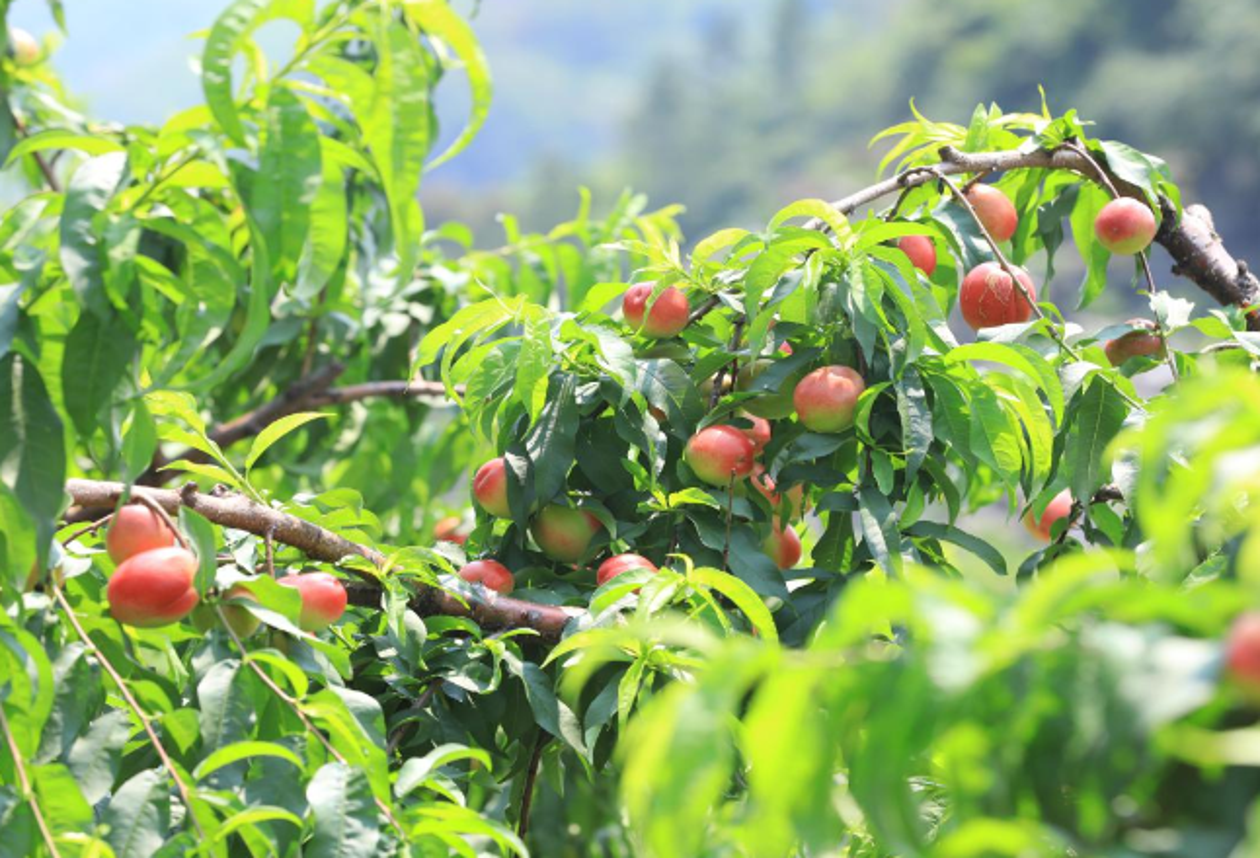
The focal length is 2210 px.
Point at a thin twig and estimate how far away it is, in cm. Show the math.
Location: (131, 704)
Endpoints: (53, 580), (205, 835)
Size in the image = sqrt((205 - 53)**2 + (835 - 580)**2) = 297 px
Actual size ~ 18.2 cm
Distance = focal length * actual size / size in the image = 2210 * 18.2 / 297 = 135.4 cm
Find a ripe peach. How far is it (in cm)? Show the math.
Location: (153, 587)
Endpoints: (110, 609), (196, 566)
Size in the image = sqrt((196 - 110)**2 + (609 - 566)**2) = 96 px
Actual size ~ 6.2 cm
Distance = focal length * actual size / size in the image = 2210 * 6.2 / 96 = 142.7 cm
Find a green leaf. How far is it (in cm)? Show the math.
Location: (400, 135)
Endpoints: (396, 24), (404, 277)
Size in the image = sqrt((404 - 396)**2 + (277 - 24)**2) = 253 px
Actual size ~ 14.3 cm
Distance = focal length * actual size / size in the image = 2210 * 14.3 / 253 = 124.9 cm
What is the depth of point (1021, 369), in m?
1.670
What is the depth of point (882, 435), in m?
1.752
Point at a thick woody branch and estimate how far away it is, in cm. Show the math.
Location: (324, 550)
Endpoints: (71, 480), (562, 628)
Size in the image = sqrt((562 - 71)**2 + (628 - 480)**2) = 513 px
Actual size ~ 38.1 cm
Distance = focal length * actual size / size in the image = 2210 * 38.1 / 513 = 164.1 cm
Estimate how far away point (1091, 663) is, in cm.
98.6
